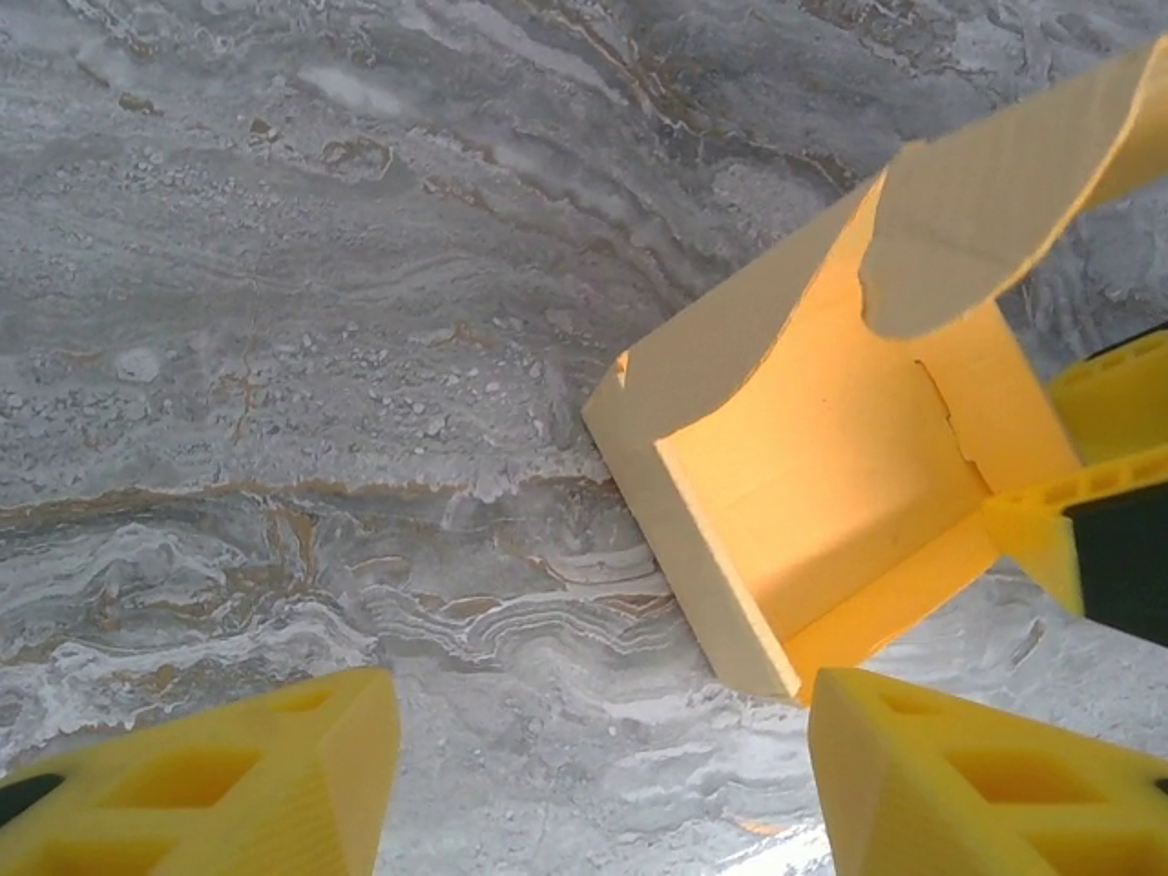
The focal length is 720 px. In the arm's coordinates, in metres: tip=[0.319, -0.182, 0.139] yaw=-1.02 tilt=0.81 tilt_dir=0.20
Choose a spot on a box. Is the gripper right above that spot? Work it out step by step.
Box: at (822, 475)
Going straight down, the gripper lands at: (456, 682)
Error right in the image ~ 0.129 m
Error up in the image ~ 0.071 m
Image right, in the arm's axes = (cos(yaw), sin(yaw)) = (cos(-1.02), sin(-1.02)) = (0.523, -0.852)
Image up, in the arm's axes = (-sin(yaw), cos(yaw)) = (0.852, 0.523)
Move = error right * image right + error up * image up = 0.129 * (0.523, -0.852) + 0.071 * (0.852, 0.523) = (0.128, -0.073) m
Target = tip + move = (0.319, -0.182) + (0.128, -0.073) = (0.447, -0.255) m
Length of the move = sqrt(0.128**2 + (-0.073)**2) = 0.147 m
Lined up (within 0.02 m)? 0.147 >= 0.02, so no
